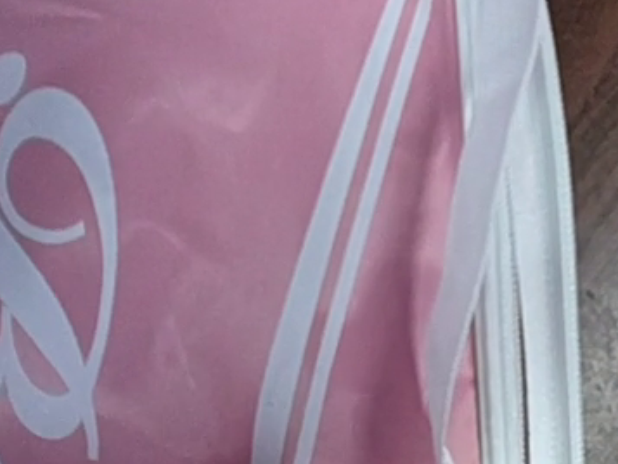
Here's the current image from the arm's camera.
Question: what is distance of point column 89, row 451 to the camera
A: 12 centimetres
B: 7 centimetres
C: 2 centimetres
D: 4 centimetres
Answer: A

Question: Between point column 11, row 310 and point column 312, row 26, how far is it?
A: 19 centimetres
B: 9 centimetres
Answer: B

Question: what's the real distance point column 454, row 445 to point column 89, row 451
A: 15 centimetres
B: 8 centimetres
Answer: B

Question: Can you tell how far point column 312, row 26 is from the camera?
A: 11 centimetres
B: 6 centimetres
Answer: A

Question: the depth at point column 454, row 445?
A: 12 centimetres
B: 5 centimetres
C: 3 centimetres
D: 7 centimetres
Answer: A

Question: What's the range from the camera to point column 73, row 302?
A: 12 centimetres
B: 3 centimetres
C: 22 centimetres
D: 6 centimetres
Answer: A

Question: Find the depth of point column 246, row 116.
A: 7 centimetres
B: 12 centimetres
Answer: B

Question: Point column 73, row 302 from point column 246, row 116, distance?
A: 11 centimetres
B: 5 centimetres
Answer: B

